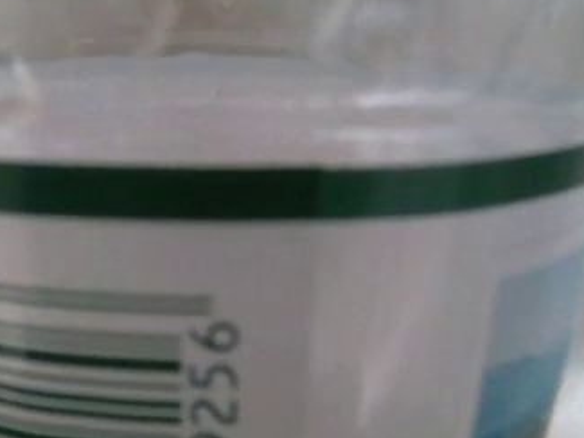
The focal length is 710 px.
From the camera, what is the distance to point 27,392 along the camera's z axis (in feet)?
0.15

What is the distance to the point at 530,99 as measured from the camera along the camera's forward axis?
102 mm

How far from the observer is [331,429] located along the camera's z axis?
0.05 meters

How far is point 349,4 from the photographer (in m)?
0.10

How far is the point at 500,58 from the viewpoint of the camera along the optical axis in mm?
101

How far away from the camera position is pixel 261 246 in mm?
46

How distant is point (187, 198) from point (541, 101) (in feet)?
0.24

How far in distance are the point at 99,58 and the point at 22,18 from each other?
0.036 feet

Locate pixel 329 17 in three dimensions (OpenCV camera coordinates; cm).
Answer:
(0.4, -2.6, 9.6)

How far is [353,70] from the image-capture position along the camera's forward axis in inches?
3.81

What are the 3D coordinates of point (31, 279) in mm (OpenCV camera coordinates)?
(-17, 4, 44)

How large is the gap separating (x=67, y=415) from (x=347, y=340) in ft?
0.06

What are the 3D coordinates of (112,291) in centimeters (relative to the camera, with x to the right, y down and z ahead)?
(-1.1, 0.5, 4.4)

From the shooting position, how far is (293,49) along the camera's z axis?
0.10 meters

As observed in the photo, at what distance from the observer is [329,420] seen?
0.05 meters
